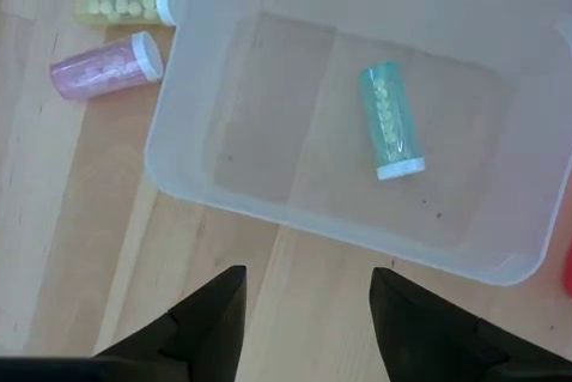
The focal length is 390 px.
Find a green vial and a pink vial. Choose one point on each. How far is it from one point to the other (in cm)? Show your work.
Green vial: at (400, 161), depth ≈ 20.8 cm
Pink vial: at (119, 66), depth ≈ 22.8 cm
Gap in the image plane ≈ 17.0 cm
Depth gap = 22.8 - 20.8 = 2.0 cm
Distance = √(gap in the image plane² + depth gap²) = √(17.0² + 2.0²) = 17.1 cm
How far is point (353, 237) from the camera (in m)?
0.24
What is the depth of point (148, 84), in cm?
24.4
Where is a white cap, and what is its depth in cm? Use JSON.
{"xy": [143, 42], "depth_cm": 22.4}
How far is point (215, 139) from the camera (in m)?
0.24
